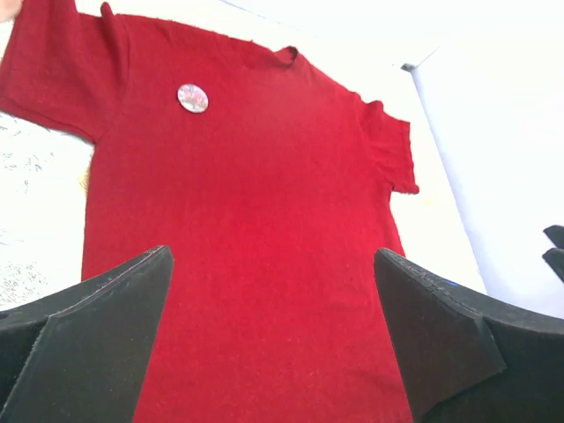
nearer to lens (the spot at (x=70, y=397) / the spot at (x=189, y=224)) = spot at (x=70, y=397)
the spot at (x=360, y=152) behind the spot at (x=101, y=285) (depth) (millimeters) = 549
the spot at (x=283, y=399) depth (millimeters) = 404
depth of the spot at (x=418, y=339) (millimeters) = 105
